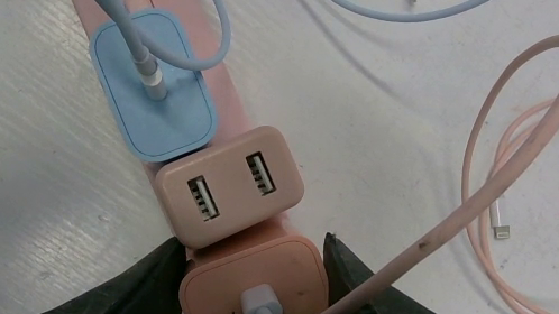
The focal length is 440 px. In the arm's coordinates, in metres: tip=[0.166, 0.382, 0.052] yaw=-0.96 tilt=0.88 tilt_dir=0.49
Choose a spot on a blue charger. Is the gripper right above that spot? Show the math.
Blue charger: at (166, 129)
Where the gripper would land: (253, 249)
Error right in the image ~ -0.027 m
Error up in the image ~ 0.038 m
Image right, in the arm's axes = (cos(yaw), sin(yaw)) = (cos(-0.96), sin(-0.96)) = (0.574, -0.819)
Image up, in the arm's axes = (-sin(yaw), cos(yaw)) = (0.819, 0.574)
Move = error right * image right + error up * image up = -0.027 * (0.574, -0.819) + 0.038 * (0.819, 0.574) = (0.016, 0.044) m
Target = tip + move = (0.166, 0.382) + (0.016, 0.044) = (0.182, 0.426) m
Distance to move = sqrt(0.016**2 + 0.044**2) = 0.047 m
Lined up (within 0.02 m)? 0.047 >= 0.02, so no
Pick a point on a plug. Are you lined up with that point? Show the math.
Plug: at (229, 186)
Where the gripper would land: (253, 249)
Error right in the image ~ -0.010 m
Error up in the image ~ 0.021 m
Image right, in the arm's axes = (cos(yaw), sin(yaw)) = (cos(-0.96), sin(-0.96)) = (0.574, -0.819)
Image up, in the arm's axes = (-sin(yaw), cos(yaw)) = (0.819, 0.574)
Move = error right * image right + error up * image up = -0.010 * (0.574, -0.819) + 0.021 * (0.819, 0.574) = (0.011, 0.020) m
Target = tip + move = (0.166, 0.382) + (0.011, 0.020) = (0.177, 0.402) m
Distance to move = sqrt(0.011**2 + 0.020**2) = 0.023 m
Lined up (within 0.02 m)? 0.023 >= 0.02, so no
